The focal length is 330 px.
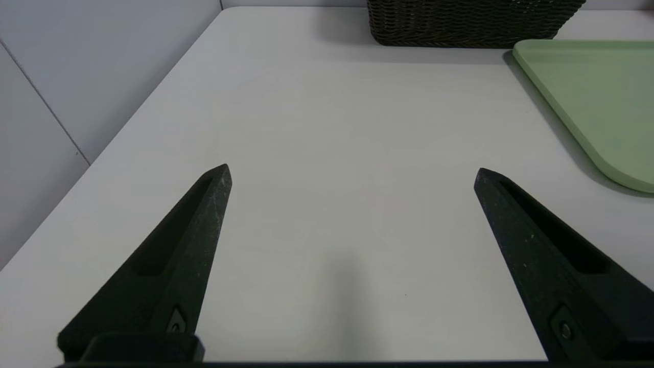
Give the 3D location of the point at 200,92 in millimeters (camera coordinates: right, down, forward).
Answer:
(-142, -105, 368)

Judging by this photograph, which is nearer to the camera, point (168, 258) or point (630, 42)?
point (168, 258)

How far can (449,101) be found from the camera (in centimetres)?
34.5

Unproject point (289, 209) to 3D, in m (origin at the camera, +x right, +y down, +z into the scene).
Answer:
(-0.027, 0.017, 0.245)

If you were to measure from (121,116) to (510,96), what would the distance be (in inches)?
16.22

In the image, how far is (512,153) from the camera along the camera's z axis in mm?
285

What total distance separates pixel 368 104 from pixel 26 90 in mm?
284

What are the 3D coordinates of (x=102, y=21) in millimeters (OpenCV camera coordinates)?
(-211, -155, 308)

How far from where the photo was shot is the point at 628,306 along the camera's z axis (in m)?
0.067

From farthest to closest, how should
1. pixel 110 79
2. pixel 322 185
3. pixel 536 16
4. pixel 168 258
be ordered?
pixel 536 16, pixel 110 79, pixel 322 185, pixel 168 258

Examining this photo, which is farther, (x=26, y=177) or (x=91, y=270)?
(x=26, y=177)

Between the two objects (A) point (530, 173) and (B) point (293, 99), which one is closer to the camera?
(A) point (530, 173)

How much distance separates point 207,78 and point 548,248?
15.52 inches

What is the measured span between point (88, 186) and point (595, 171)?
0.415 m

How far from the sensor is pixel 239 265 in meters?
0.212

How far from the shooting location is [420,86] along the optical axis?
36.9 cm

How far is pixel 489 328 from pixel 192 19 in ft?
1.731

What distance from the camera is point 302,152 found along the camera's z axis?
0.291 meters

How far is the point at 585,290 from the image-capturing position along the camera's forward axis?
7.0 centimetres

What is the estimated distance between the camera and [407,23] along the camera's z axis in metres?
0.415

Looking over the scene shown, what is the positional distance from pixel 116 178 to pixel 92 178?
0.021 meters

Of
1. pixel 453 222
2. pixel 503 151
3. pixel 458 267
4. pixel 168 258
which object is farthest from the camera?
pixel 503 151

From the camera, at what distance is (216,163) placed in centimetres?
28.2
